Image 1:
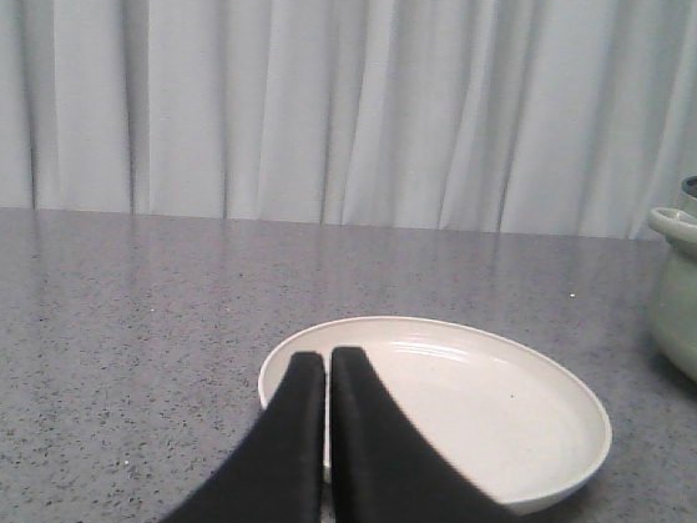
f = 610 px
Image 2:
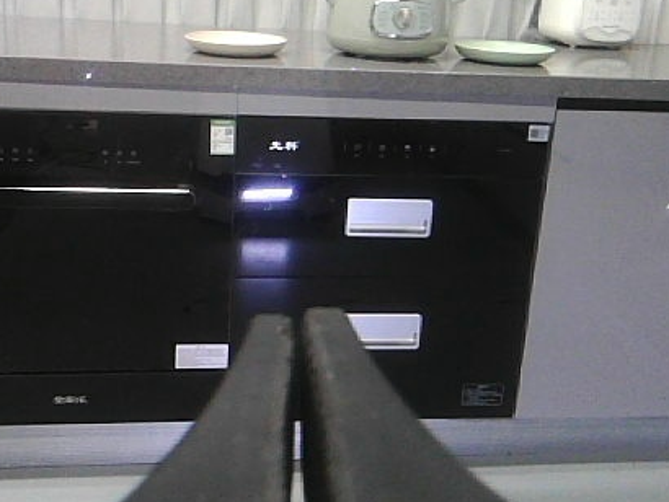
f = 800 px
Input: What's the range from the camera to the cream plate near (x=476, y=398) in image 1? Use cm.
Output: About 39.6 centimeters.
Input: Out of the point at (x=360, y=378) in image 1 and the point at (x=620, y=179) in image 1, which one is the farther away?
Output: The point at (x=620, y=179) in image 1.
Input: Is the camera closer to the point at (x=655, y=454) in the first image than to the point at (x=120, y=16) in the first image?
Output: Yes.
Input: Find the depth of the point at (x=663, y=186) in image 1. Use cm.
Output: About 84.3 centimeters.
